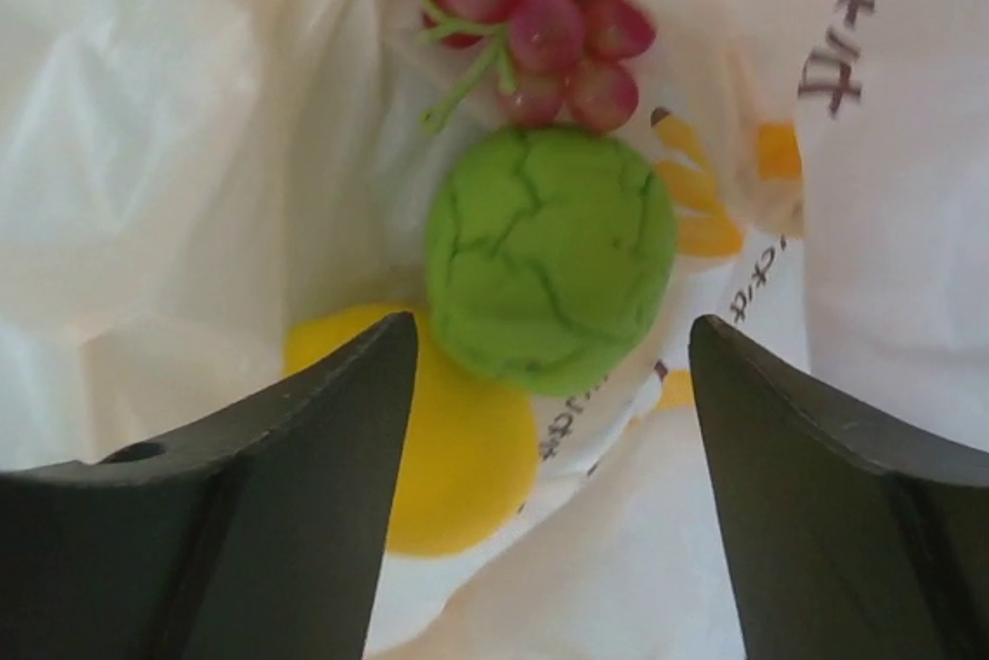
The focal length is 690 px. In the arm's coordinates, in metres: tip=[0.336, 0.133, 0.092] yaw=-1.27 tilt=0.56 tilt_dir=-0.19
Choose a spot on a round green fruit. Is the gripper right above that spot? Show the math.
Round green fruit: at (550, 256)
Where the gripper would land: (522, 266)
Offset right in the image ≈ 0.007 m
Offset up in the image ≈ 0.002 m
Image right, in the arm's axes = (cos(yaw), sin(yaw)) = (cos(-1.27), sin(-1.27)) = (0.296, -0.955)
Image up, in the arm's axes = (-sin(yaw), cos(yaw)) = (0.955, 0.296)
Move = offset right * image right + offset up * image up = 0.007 * (0.296, -0.955) + 0.002 * (0.955, 0.296) = (0.004, -0.006) m
Target = tip + move = (0.336, 0.133) + (0.004, -0.006) = (0.340, 0.127) m
Length of the move = sqrt(0.004^2 + (-0.006)^2) = 0.007 m
Lined up (within 0.02 m)? 0.007 < 0.02, so yes
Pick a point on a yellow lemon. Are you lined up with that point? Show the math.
Yellow lemon: at (469, 455)
Where the gripper would land: (522, 266)
Offset right in the image ≈ -0.016 m
Offset up in the image ≈ -0.060 m
Image right, in the arm's axes = (cos(yaw), sin(yaw)) = (cos(-1.27), sin(-1.27)) = (0.296, -0.955)
Image up, in the arm's axes = (-sin(yaw), cos(yaw)) = (0.955, 0.296)
Move = offset right * image right + offset up * image up = -0.016 * (0.296, -0.955) + (-0.060) * (0.955, 0.296) = (-0.062, -0.002) m
Target = tip + move = (0.336, 0.133) + (-0.062, -0.002) = (0.274, 0.131) m
Length of the move = sqrt((-0.062)^2 + (-0.002)^2) = 0.062 m
Lined up (within 0.02 m)? 0.062 >= 0.02, so no
